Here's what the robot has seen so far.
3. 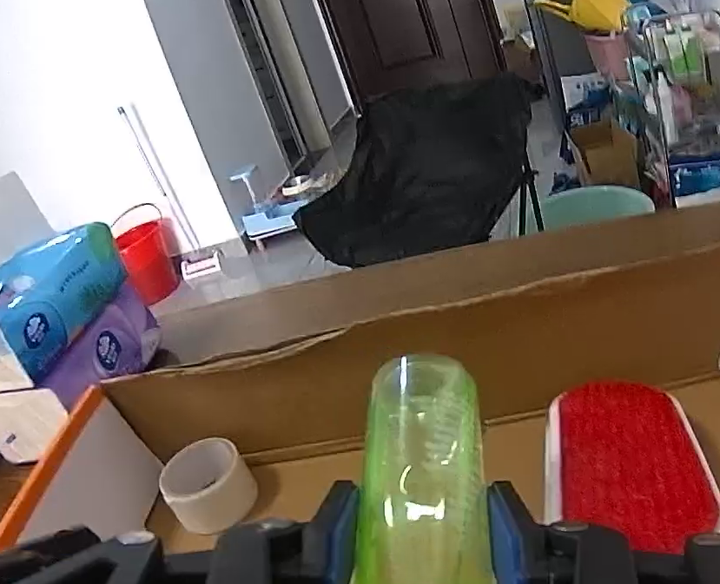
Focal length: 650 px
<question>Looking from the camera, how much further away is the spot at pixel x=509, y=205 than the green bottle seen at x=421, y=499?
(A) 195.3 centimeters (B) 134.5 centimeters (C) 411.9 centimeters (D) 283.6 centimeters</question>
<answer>(B) 134.5 centimeters</answer>
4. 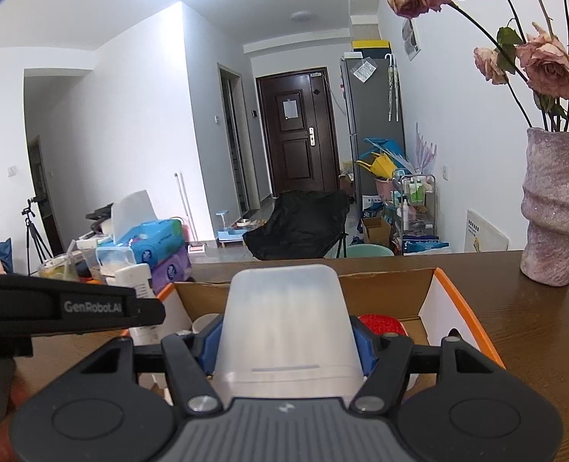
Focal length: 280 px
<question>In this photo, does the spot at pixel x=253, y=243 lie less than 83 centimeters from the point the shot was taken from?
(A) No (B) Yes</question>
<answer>(A) No</answer>
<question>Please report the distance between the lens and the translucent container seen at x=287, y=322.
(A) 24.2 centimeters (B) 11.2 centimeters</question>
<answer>(B) 11.2 centimeters</answer>
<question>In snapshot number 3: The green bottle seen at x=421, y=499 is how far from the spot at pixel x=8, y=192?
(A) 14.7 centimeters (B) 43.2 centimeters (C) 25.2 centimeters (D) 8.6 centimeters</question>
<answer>(B) 43.2 centimeters</answer>
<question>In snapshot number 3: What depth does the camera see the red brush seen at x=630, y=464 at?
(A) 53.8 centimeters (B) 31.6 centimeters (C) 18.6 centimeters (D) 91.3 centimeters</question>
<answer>(C) 18.6 centimeters</answer>
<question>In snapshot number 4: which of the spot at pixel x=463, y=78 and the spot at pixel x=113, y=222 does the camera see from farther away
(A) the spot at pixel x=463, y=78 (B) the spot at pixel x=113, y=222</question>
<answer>(A) the spot at pixel x=463, y=78</answer>
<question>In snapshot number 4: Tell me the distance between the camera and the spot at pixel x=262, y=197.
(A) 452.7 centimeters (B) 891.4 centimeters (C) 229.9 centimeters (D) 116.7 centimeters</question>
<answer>(A) 452.7 centimeters</answer>
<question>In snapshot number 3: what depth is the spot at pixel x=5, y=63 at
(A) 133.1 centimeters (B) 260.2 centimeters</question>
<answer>(B) 260.2 centimeters</answer>
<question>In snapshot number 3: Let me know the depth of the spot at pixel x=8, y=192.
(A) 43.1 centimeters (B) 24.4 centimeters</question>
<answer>(A) 43.1 centimeters</answer>
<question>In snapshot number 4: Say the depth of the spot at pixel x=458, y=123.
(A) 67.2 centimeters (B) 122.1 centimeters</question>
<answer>(B) 122.1 centimeters</answer>
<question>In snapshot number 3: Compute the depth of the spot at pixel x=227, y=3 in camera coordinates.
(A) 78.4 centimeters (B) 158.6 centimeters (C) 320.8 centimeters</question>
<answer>(C) 320.8 centimeters</answer>
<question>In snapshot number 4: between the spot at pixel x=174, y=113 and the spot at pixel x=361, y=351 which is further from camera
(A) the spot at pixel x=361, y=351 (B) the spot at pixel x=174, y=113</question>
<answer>(B) the spot at pixel x=174, y=113</answer>
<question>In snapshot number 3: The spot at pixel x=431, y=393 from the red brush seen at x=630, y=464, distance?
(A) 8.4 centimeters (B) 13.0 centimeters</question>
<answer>(A) 8.4 centimeters</answer>
